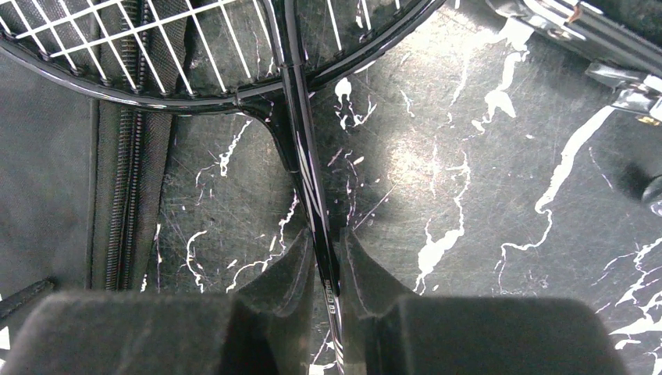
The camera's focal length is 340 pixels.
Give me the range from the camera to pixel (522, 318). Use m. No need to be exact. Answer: 0.03
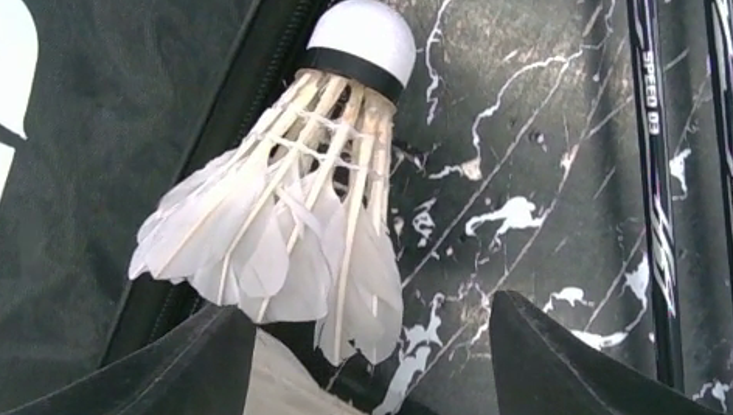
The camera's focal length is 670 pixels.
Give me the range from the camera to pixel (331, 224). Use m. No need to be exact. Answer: 0.15
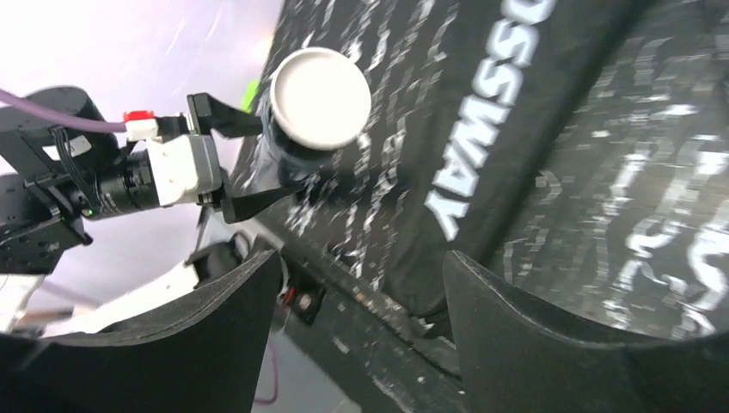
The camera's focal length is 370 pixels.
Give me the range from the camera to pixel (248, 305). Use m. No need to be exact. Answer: 0.11
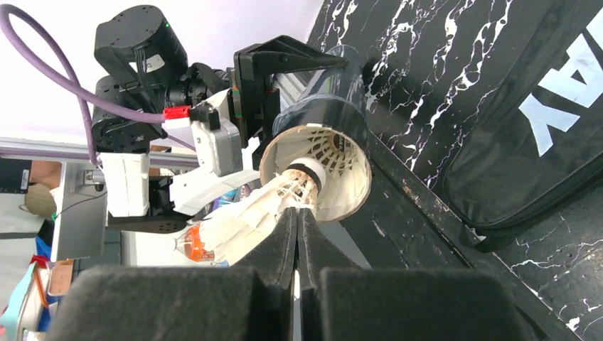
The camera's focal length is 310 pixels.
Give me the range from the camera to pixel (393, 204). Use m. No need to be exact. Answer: 0.45
